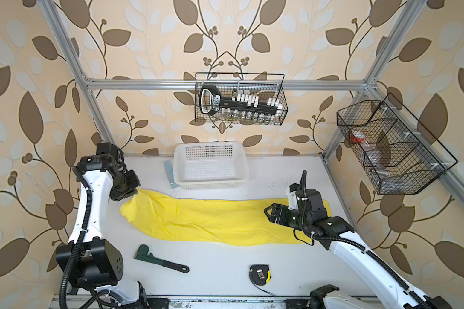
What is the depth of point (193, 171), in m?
1.160
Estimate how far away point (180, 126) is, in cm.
112.9
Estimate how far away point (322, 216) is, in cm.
61.3
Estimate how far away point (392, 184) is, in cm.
65.5
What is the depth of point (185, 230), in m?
0.931
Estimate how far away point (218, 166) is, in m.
1.176
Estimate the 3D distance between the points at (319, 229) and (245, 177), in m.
0.471
